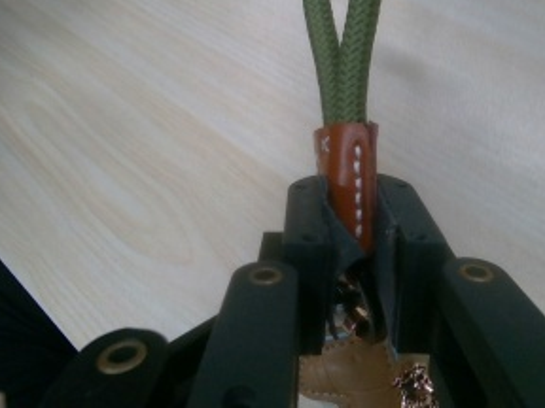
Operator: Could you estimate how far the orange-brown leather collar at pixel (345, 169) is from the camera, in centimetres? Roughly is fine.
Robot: Approximately 9 cm
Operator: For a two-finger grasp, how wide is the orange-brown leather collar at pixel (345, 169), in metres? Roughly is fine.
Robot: Approximately 0.01 m
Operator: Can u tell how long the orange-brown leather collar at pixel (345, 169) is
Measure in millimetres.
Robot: Approximately 22 mm
